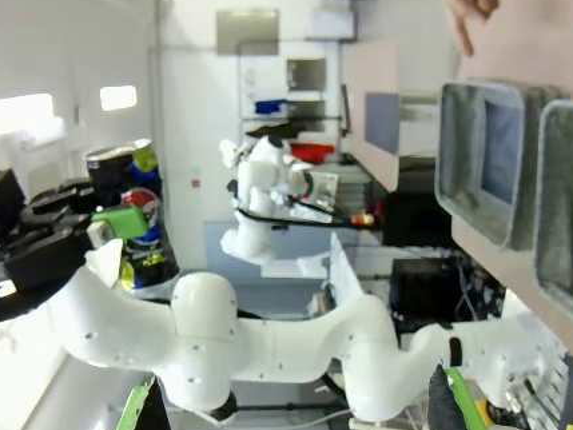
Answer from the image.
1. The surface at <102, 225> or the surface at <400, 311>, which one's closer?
Closer: the surface at <102, 225>
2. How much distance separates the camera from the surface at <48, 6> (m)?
Looks like 2.93m.
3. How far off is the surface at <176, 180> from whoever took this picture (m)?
6.43m, roughly.
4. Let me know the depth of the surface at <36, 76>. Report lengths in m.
It's about 2.82m away.
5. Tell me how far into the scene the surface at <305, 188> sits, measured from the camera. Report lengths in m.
2.14m, roughly.
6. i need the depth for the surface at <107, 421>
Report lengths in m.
Looks like 3.61m.
